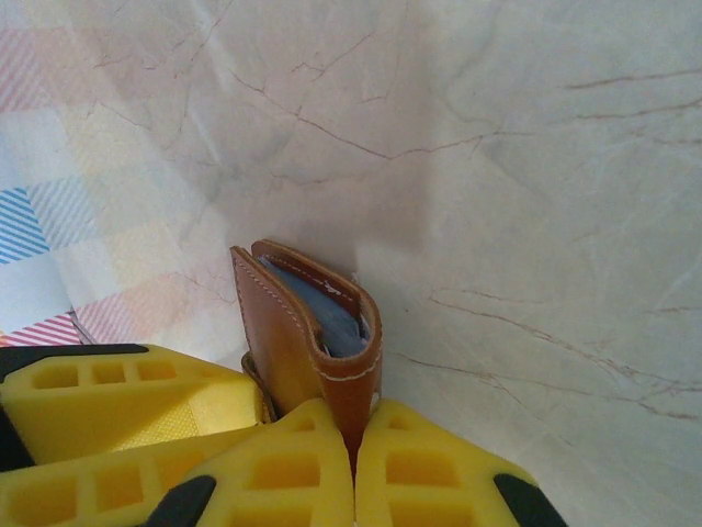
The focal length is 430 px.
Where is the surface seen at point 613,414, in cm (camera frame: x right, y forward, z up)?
(4.6, 7.3, -2.6)

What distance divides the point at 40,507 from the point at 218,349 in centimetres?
12.8

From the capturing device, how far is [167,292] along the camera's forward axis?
0.232 m

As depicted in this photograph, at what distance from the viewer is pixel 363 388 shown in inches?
2.99

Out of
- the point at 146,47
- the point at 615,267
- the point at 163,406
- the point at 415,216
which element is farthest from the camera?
the point at 146,47

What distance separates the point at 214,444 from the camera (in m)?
0.097

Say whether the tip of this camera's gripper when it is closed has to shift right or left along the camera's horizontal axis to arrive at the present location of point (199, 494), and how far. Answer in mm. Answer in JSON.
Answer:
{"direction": "left", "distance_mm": 21}

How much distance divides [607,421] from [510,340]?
21 millimetres

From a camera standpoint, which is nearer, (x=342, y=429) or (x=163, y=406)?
(x=342, y=429)

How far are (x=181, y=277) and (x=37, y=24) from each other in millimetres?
166

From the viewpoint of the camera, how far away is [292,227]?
0.124 m

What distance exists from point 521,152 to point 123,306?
0.325 m

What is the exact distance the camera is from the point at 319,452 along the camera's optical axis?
0.070 metres

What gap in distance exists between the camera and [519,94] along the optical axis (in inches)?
2.61

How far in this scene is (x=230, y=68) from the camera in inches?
4.69

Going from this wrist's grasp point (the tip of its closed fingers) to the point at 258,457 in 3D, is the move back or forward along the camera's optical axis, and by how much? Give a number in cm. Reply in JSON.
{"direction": "back", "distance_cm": 2.4}

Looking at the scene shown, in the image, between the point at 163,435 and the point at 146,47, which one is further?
the point at 146,47

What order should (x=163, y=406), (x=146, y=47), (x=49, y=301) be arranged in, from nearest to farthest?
(x=163, y=406) < (x=146, y=47) < (x=49, y=301)

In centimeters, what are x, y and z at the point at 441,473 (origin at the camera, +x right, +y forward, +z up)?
(1.5, 6.9, -3.3)

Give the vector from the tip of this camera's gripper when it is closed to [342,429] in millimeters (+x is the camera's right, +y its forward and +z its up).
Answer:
(-2, -15, 5)

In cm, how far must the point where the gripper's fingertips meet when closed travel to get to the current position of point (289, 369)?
2.3

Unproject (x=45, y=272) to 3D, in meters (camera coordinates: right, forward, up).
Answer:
(-0.390, 0.554, -0.010)

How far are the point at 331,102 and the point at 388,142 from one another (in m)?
0.018

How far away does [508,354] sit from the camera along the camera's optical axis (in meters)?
0.085

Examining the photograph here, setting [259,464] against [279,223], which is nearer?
[259,464]

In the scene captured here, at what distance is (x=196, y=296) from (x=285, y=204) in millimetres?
100

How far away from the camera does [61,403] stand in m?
0.103
